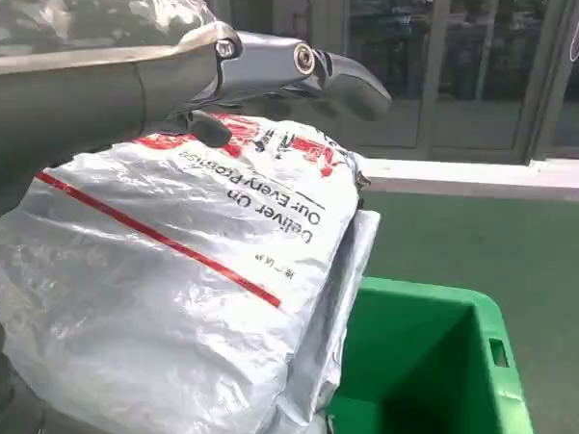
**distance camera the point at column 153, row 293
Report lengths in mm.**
171 millimeters.

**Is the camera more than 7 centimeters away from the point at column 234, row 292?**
Yes.

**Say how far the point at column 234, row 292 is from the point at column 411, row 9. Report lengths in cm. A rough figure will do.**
298 centimeters.

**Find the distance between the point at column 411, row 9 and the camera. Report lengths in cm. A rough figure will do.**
271 centimeters.

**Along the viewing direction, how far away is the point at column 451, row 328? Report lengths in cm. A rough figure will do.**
31 centimeters.

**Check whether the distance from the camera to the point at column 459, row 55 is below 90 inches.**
No.

